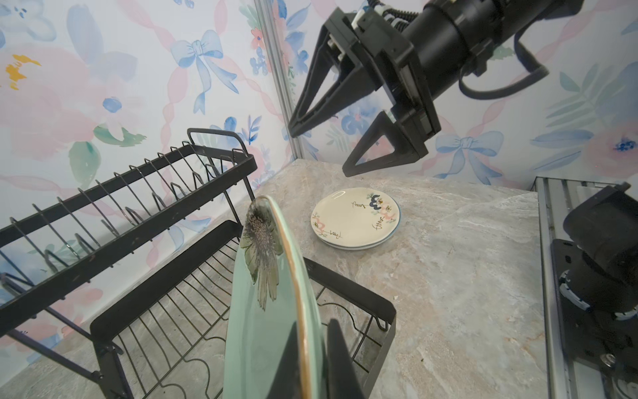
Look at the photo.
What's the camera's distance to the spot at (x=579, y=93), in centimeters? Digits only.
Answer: 42.6
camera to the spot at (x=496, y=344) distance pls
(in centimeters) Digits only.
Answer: 29.6
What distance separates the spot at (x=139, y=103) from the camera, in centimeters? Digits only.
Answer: 50.1
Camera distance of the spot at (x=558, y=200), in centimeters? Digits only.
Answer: 46.2
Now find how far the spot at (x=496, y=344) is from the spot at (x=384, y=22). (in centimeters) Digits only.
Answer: 37.8
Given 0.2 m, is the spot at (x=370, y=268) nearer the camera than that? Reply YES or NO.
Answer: NO
